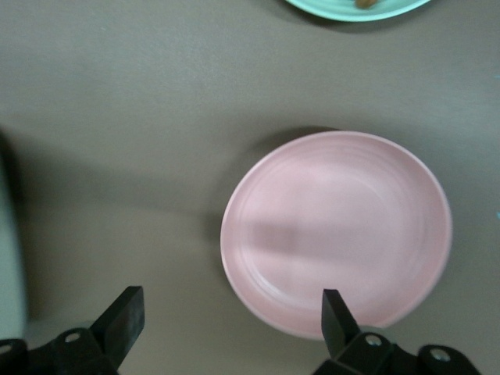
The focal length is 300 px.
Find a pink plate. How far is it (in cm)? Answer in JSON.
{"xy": [341, 211], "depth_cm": 28.0}
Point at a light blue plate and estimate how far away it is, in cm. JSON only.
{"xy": [376, 12], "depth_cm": 22.2}
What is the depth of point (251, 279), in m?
0.289
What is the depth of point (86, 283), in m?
0.310
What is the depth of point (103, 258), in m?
0.301
